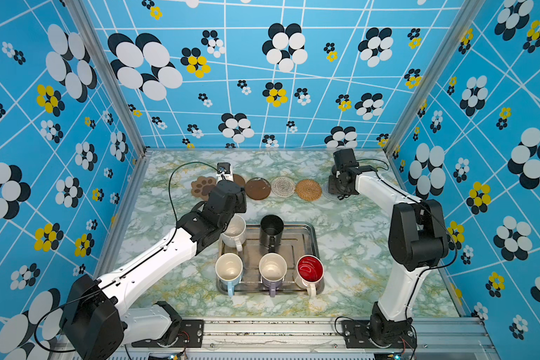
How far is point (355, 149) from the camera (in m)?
1.26
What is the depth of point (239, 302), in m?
0.81
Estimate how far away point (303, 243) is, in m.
0.94
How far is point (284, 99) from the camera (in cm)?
107.3
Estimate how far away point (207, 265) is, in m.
0.89
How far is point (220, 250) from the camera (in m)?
0.91
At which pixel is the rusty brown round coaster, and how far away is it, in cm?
(258, 188), 108.9 cm
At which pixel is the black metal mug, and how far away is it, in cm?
(272, 226), 91.8 cm
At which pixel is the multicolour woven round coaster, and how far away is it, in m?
(282, 187), 1.085 m
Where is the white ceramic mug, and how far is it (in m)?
(236, 231), 0.950 m
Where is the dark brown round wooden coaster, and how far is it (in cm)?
(238, 180), 111.3 cm
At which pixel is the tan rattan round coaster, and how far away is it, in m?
(308, 190), 1.080 m
